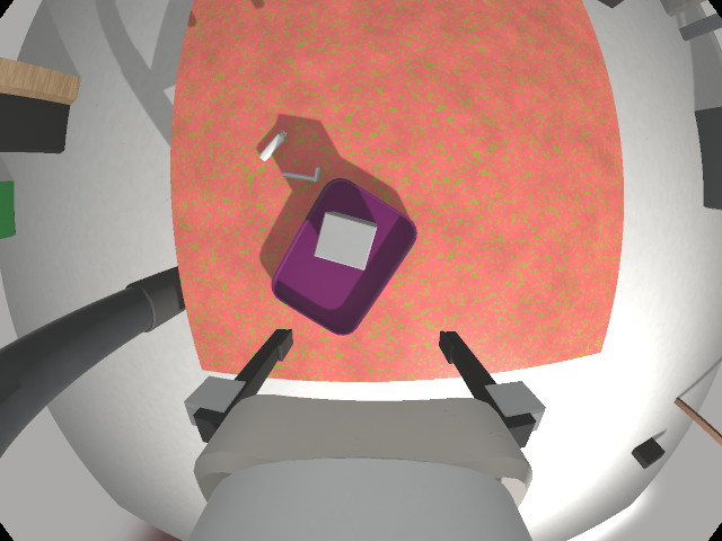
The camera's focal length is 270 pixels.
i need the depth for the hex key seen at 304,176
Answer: The camera is 31.3 cm from the hex key seen at 304,176.
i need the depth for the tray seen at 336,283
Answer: The camera is 34.4 cm from the tray seen at 336,283.
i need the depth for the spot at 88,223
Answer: The camera is 97.6 cm from the spot at 88,223.
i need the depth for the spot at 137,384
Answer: The camera is 119.3 cm from the spot at 137,384.
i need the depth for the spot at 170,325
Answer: The camera is 106.6 cm from the spot at 170,325.
